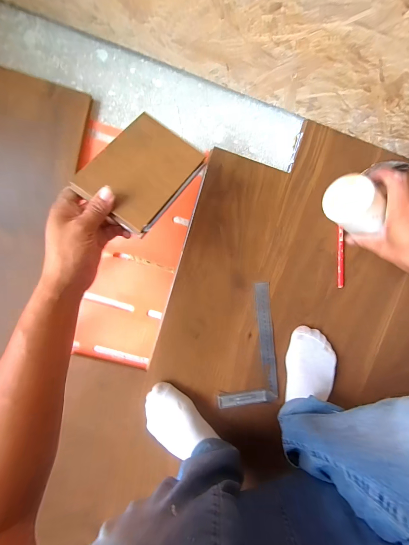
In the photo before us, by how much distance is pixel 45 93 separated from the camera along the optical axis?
428 millimetres

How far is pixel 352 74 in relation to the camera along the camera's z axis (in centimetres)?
35.3

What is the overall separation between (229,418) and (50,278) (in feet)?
1.483

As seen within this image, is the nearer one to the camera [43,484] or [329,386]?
[43,484]

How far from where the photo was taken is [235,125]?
488mm

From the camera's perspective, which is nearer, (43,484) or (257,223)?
(43,484)

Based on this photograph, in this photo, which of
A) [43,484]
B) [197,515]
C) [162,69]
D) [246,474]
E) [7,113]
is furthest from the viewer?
[246,474]

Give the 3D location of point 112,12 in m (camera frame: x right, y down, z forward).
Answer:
(-0.130, -0.368, 0.369)

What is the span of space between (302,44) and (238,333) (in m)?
0.460

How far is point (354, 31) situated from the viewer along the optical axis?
11.59 inches

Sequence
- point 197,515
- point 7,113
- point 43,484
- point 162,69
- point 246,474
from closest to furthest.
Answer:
point 197,515
point 43,484
point 7,113
point 162,69
point 246,474

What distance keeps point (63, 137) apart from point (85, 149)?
0.119 ft

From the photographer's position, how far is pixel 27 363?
0.271m

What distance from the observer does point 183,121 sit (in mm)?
479

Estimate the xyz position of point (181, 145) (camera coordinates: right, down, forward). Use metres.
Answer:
(-0.033, -0.180, 0.369)

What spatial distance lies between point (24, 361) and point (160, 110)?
44.9cm

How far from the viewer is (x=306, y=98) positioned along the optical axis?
0.428 meters

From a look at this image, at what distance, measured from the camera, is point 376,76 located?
0.344 metres

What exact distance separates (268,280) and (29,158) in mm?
475

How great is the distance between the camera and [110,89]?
0.458 metres

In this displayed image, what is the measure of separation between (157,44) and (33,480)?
0.588 metres

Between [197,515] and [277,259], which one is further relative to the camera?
[277,259]

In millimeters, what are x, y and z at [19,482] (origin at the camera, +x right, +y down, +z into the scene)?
(-176, 199, 247)
